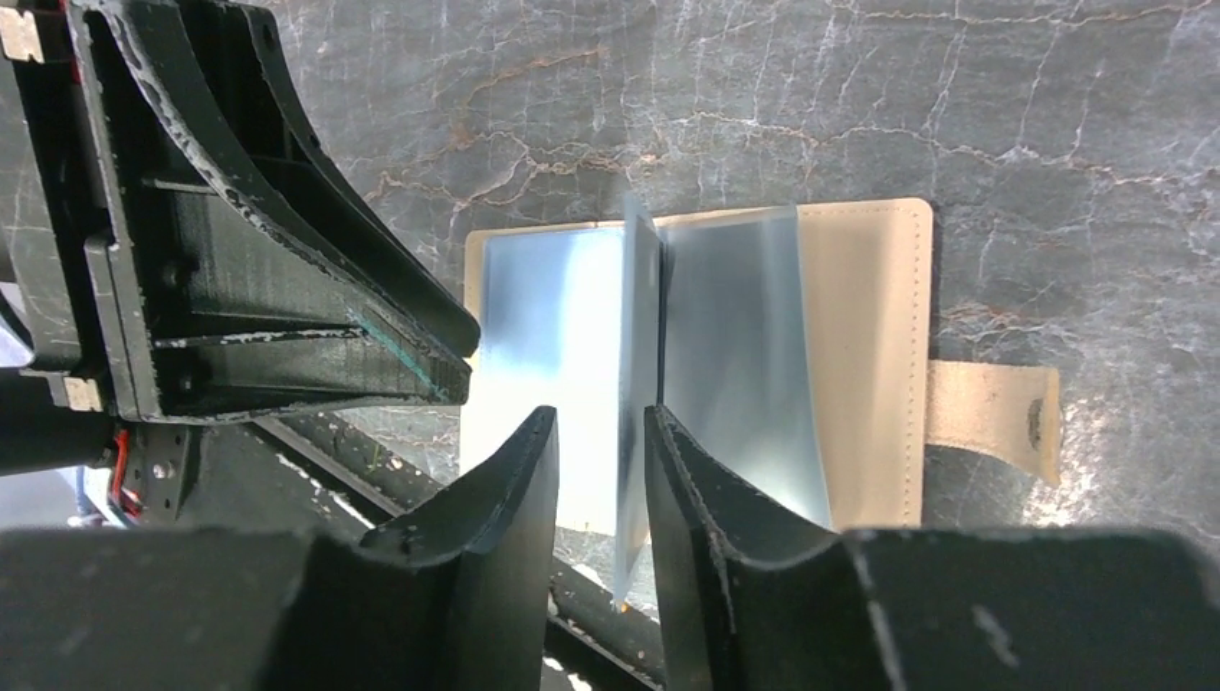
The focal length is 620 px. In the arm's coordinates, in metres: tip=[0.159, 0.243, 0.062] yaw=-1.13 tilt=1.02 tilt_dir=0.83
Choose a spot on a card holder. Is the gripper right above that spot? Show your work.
Card holder: at (863, 360)
Where the gripper would land: (692, 405)
Offset right in the picture ≈ 0.051 m
Offset up in the picture ≈ 0.014 m
Picture right, in the arm's axes = (cos(yaw), sin(yaw)) = (cos(-1.13), sin(-1.13)) = (0.427, -0.904)
Picture up, in the arm's axes = (-sin(yaw), cos(yaw)) = (0.904, 0.427)
Move = offset right * picture right + offset up * picture up = 0.051 * (0.427, -0.904) + 0.014 * (0.904, 0.427) = (0.034, -0.040) m
Goal = tip + move = (0.159, 0.243) + (0.034, -0.040) = (0.193, 0.203) m
Length of the move = sqrt(0.034^2 + (-0.040)^2) = 0.052 m
Lined up (within 0.02 m)? 0.052 >= 0.02, so no
